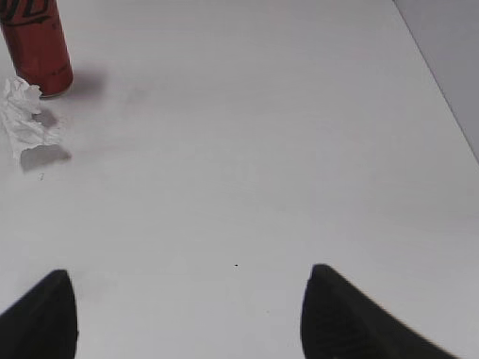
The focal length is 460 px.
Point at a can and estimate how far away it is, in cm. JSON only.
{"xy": [36, 42], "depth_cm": 47.8}
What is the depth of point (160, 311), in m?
0.354
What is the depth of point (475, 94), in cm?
46.3
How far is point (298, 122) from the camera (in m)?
0.492
